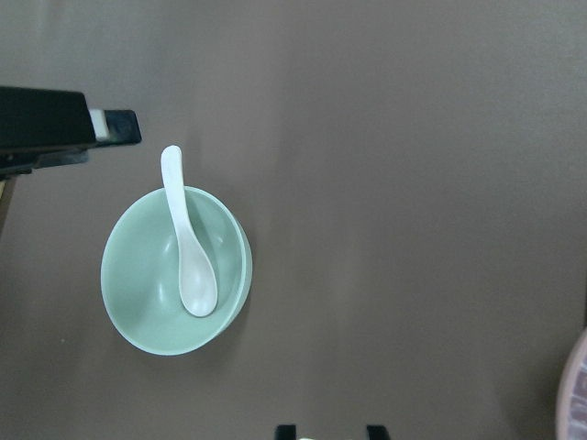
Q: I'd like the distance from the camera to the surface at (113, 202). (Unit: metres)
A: Roughly 0.444 m
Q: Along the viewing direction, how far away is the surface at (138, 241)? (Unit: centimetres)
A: Roughly 38.1 cm
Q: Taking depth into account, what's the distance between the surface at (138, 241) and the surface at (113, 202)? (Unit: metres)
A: Roughly 0.089 m
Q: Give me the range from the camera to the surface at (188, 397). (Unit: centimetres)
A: Roughly 37.5 cm
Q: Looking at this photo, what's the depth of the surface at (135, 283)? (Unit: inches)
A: Roughly 14.9 in
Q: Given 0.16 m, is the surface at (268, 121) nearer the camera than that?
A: No
